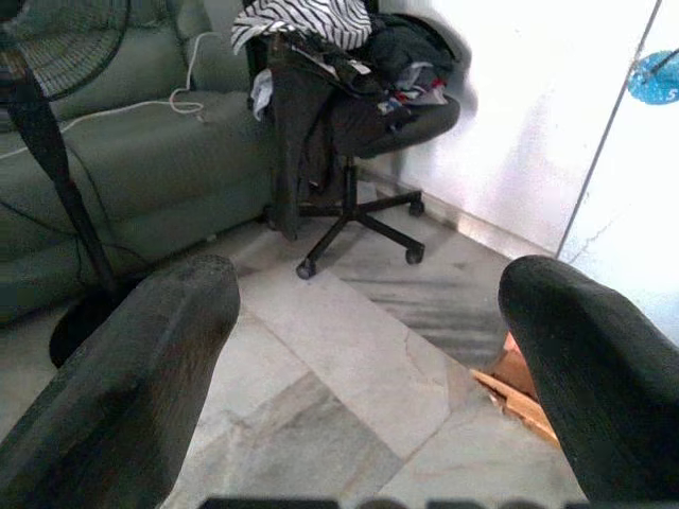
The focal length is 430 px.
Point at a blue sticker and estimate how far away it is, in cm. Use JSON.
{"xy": [654, 80], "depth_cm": 56.9}
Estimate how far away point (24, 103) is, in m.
0.76
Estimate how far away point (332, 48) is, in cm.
100.7
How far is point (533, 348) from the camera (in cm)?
8.9
